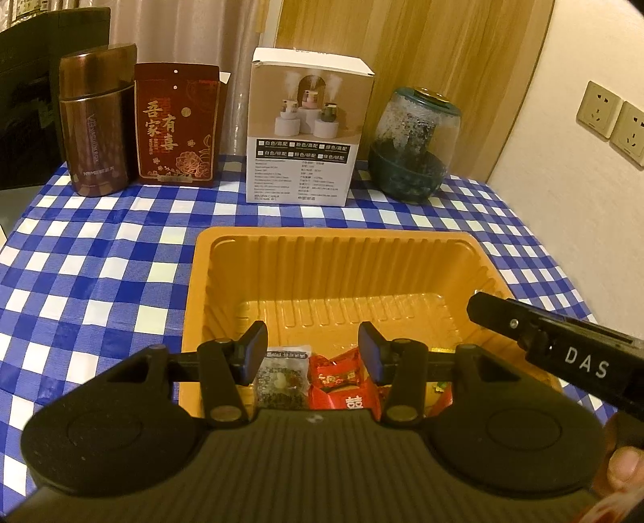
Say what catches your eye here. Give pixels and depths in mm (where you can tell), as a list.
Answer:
- gift box (176, 124): 313 mm
- orange tray (333, 257): 266 mm
- blue-and-white checked cloth (100, 257): 259 mm
- clear packet (281, 378)

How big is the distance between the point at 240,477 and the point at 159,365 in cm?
4.7

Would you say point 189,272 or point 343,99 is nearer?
point 189,272

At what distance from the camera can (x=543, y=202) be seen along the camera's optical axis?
45.8 cm

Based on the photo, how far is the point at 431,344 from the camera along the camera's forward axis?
0.265 meters

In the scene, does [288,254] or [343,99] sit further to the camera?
[343,99]

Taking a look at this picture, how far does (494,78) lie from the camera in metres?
0.426

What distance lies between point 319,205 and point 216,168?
15.2cm

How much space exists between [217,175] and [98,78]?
0.227 meters

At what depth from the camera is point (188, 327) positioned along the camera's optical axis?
0.169m

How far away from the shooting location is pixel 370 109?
1.465 ft

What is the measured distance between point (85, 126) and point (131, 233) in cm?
15.4

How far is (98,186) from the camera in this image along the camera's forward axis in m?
0.317

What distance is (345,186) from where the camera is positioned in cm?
38.3

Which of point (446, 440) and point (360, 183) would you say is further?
point (360, 183)

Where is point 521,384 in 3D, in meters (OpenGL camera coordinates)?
(0.055, -0.035, -0.061)

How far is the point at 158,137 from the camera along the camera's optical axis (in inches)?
12.56

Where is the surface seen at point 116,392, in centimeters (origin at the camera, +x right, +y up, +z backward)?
(-4.9, -3.4, -5.6)
